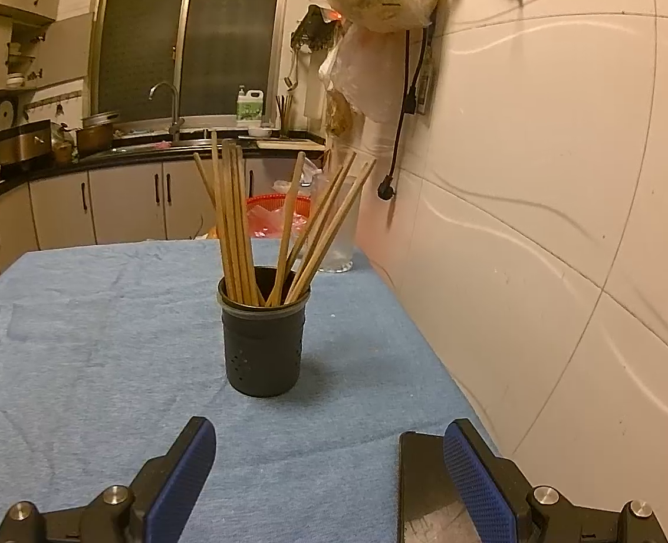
The camera sees the dark grey holder at (x=263, y=346) at a depth of 29.8 cm.
The light blue cloth at (x=85, y=379) is at a depth of 29.9 cm.
Of the spot at pixel (x=118, y=187) and the spot at pixel (x=339, y=425), the one with the larger depth is the spot at pixel (x=118, y=187).
The range from the camera to the spot at pixel (x=289, y=180) is 155.2 cm.
Between the glossy black phone at (x=442, y=533) and the spot at pixel (x=506, y=65), the greater distance from the camera belongs to the spot at pixel (x=506, y=65).
Along the optical axis, the spot at pixel (x=410, y=140) is offset behind the spot at pixel (x=337, y=255) by 13.7 cm.
